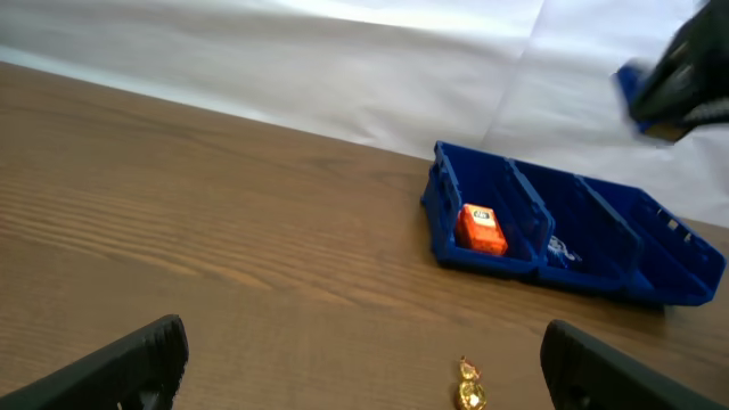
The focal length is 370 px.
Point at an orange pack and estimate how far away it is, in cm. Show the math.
Location: (480, 234)
Endpoints: (457, 224), (502, 233)
Size in pixels = √((502 - 457)² + (233 - 224)²) = 46 px
True size ≈ 4.7 cm
Distance from the camera = focal length · true size / size in pixels = 370 · 4.7 / 46 = 37.8 cm
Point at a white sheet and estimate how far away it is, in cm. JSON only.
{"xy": [395, 74], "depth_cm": 54.3}
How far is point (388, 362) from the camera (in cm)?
28.6
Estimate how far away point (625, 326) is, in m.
0.385
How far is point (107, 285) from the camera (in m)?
0.286
